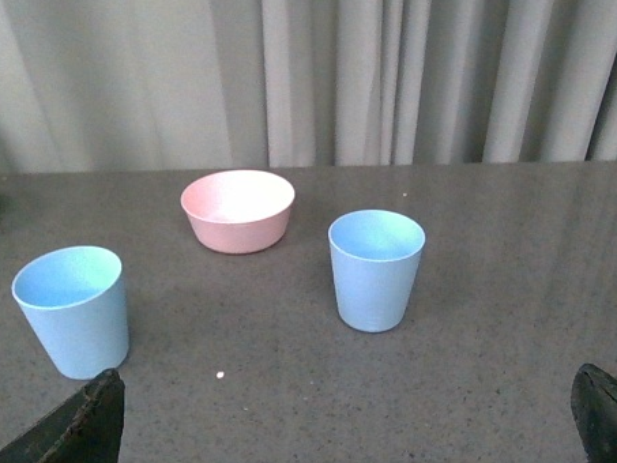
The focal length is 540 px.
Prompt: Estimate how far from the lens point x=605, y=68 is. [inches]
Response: The depth is 26.6 in.

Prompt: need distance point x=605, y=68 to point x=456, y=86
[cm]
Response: My estimate is 17.7 cm.

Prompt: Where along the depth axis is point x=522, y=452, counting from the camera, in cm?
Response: 35.2 cm or so.

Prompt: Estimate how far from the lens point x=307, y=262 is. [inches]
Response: I'd say 21.6 in.

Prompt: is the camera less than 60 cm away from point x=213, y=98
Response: no

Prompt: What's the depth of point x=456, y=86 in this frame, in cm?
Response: Looks like 70.9 cm.

